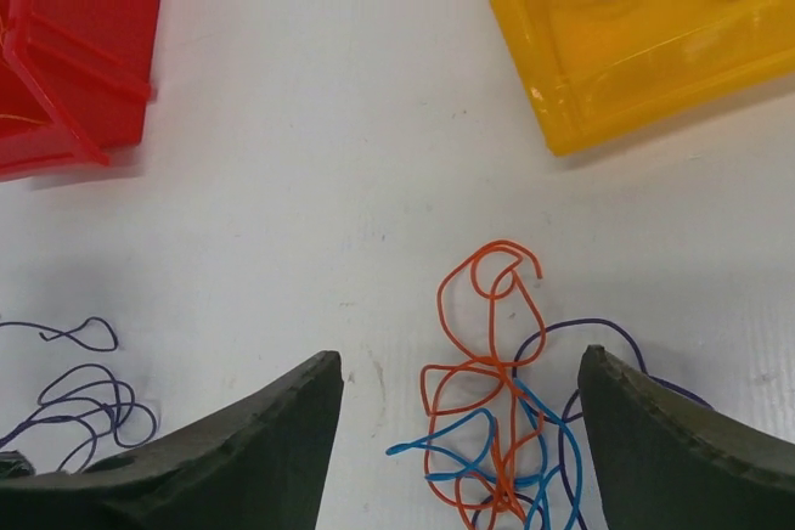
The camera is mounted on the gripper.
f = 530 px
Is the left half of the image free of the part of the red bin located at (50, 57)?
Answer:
no
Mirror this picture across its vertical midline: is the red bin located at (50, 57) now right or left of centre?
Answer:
right
